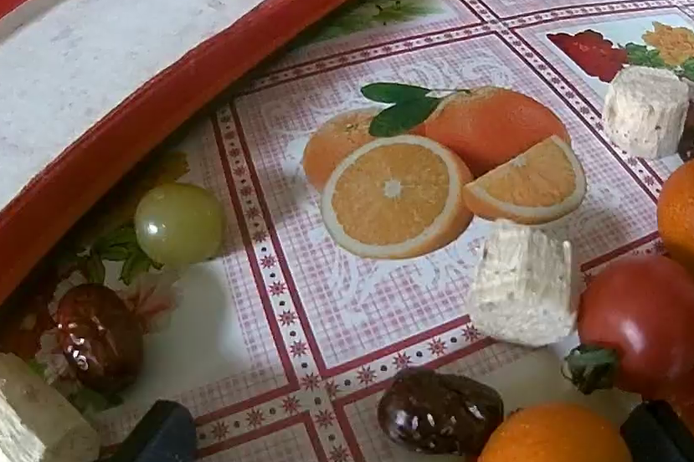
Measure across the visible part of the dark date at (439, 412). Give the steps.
Actual size ≈ 1.7 cm
Endpoints: (431, 455), (448, 374)
Apparent size = √((448 − 431)² + (455 − 374)²) = 83 px
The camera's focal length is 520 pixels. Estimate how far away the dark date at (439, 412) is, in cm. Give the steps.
Distance from the camera = focal length × actual size / apparent size = 520 × 1.7 / 83 = 10.7 cm
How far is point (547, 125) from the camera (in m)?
0.17
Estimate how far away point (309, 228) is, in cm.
14.3
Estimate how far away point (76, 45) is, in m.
0.20
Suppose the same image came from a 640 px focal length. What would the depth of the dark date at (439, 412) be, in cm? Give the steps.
Distance from the camera = focal length × actual size / apparent size = 640 × 1.7 / 83 = 13.1 cm
